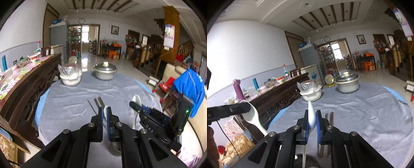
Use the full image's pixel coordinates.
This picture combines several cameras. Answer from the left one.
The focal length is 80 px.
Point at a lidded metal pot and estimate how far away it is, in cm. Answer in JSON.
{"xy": [105, 72], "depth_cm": 62.2}
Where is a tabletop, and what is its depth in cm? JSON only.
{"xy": [72, 100], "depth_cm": 45.0}
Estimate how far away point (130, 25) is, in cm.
365.9
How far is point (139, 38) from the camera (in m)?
4.293
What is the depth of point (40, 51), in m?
0.656
